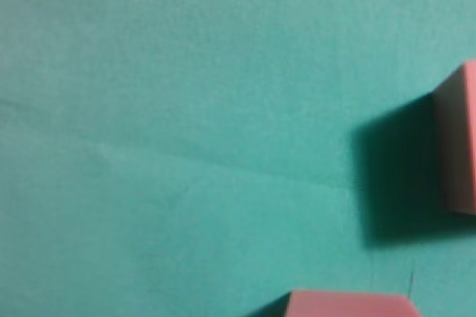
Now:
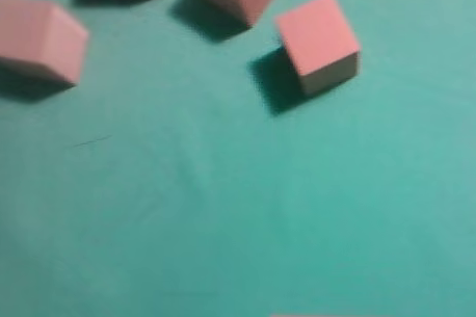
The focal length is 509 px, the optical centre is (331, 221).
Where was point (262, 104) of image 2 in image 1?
out of view
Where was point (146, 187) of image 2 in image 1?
out of view
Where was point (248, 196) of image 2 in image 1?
out of view
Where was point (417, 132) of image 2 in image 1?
out of view
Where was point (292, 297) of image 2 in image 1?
out of view
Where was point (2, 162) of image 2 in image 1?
out of view
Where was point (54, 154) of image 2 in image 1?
out of view
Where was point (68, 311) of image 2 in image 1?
out of view
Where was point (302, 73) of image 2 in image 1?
out of view
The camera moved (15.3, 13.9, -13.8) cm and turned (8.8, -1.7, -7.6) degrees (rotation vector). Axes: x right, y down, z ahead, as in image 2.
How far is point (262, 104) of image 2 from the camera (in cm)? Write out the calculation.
Match in image 1: out of view, so can't triangulate
Estimated depth ≈ 26.3 cm
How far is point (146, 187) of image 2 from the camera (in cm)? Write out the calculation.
Match in image 1: out of view, so can't triangulate
Estimated depth ≈ 26.1 cm
